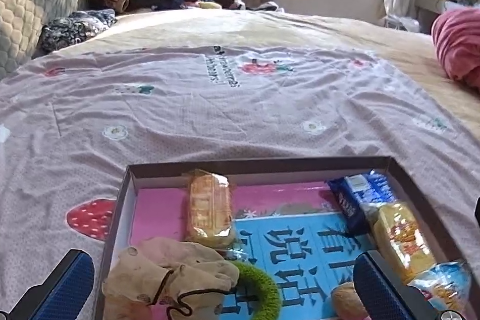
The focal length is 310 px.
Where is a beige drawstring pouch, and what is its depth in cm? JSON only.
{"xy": [160, 311], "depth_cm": 16.7}
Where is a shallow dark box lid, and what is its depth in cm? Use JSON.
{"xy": [255, 165], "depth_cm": 32.9}
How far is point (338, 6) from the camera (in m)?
2.418
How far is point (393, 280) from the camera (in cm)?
8.6
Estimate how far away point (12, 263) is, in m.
0.231
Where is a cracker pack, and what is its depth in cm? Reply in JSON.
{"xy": [209, 211], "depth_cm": 26.8}
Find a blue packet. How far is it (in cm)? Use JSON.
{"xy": [363, 195], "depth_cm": 28.8}
